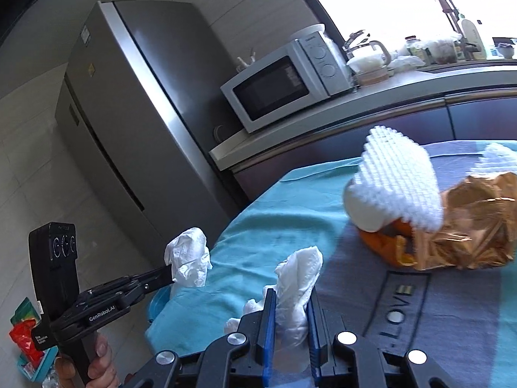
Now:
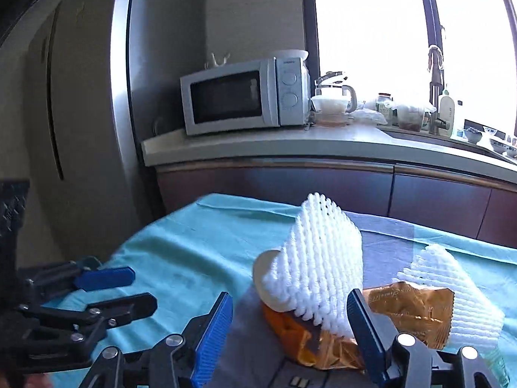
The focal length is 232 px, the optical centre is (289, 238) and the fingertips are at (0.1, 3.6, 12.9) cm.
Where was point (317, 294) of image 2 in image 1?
[398, 192]
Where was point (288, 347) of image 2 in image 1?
[388, 258]
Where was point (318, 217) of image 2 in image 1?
[383, 142]
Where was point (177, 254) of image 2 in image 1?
[275, 222]
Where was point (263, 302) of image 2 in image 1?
[358, 228]
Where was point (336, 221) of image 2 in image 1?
[400, 142]
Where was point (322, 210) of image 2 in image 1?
[386, 137]
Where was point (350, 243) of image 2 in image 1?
[417, 156]
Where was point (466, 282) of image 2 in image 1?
out of view
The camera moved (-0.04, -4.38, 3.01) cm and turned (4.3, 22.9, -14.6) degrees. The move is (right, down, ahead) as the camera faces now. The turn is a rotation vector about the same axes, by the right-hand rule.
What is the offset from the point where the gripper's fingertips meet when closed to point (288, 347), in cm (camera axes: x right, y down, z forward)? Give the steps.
Match in image 1: (388, 258)
Lens distortion: too large to triangulate
Depth ≈ 17.1 cm
Right of the camera ≈ -0.1 cm
Down from the camera ≈ 8.7 cm
Offset = (right, down, depth) - fingertips = (-0.1, 8.7, 17.1) - (0.1, 3.6, 12.9) = (-0.2, 5.1, 4.2) cm
Would closing now pinch that exact spot? no
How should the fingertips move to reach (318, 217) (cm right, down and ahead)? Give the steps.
Match in image 1: (383, 142)
Lens distortion: too large to triangulate
Depth ≈ 19.1 cm
Right of the camera = (x - centre x) * depth / focal length = (318 - 289) * 19.1 / 232 = 2.4 cm
Down from the camera = (y - centre y) * depth / focal length = (217 - 238) * 19.1 / 232 = -1.7 cm
Offset = (right, down, depth) - fingertips = (2.4, -1.7, 19.1) - (0.1, 3.6, 12.9) = (2.3, -5.3, 6.2) cm
Would closing now pinch that exact spot? no
